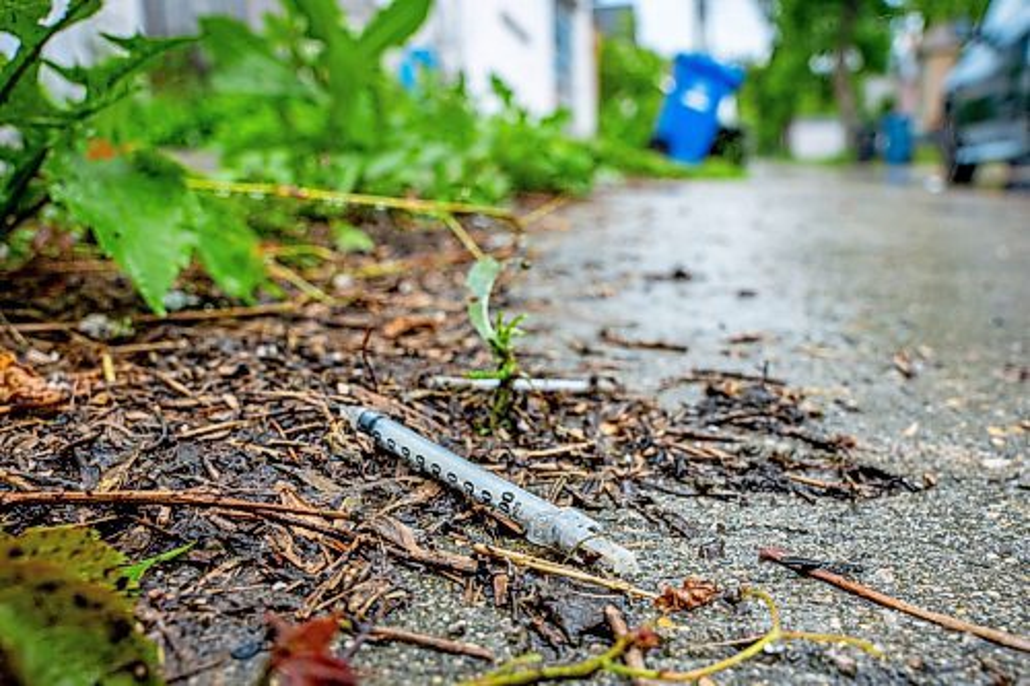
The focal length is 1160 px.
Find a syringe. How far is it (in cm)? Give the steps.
Pixel: (495, 491)
Opposite edges: (340, 408), (635, 567)
Size in pixels = sqrt((635 - 340)**2 + (567 - 408)**2) = 335 px
Real size ~ 8.8 cm
Distance from the camera = focal length * real size / size in pixels = 1160 * 8.8 / 335 = 30.5 cm
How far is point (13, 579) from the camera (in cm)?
24.0
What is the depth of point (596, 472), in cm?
33.4
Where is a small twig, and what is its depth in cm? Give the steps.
Pixel: (649, 639)
Opposite edges: (464, 684), (868, 643)
Size in pixels = sqrt((868 - 464)**2 + (684 - 643)**2) = 406 px
Real size ~ 8.8 cm
Distance from the camera = focal length * real size / size in pixels = 1160 * 8.8 / 406 = 25.1 cm
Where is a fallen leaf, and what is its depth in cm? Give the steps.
Pixel: (687, 596)
Opposite edges: (656, 604), (717, 588)
Size in pixels = sqrt((717 - 656)**2 + (604 - 588)**2) = 63 px
Real size ~ 1.5 cm
Distance from the camera = focal length * real size / size in pixels = 1160 * 1.5 / 63 = 27.6 cm
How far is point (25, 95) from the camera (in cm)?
38.4
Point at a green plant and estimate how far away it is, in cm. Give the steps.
Pixel: (493, 334)
Opposite edges: (483, 258), (505, 417)
Size in pixels = sqrt((505 - 483)**2 + (417 - 258)**2) = 161 px
Real size ~ 5.0 cm
Distance from the camera = focal length * real size / size in pixels = 1160 * 5.0 / 161 = 36.0 cm
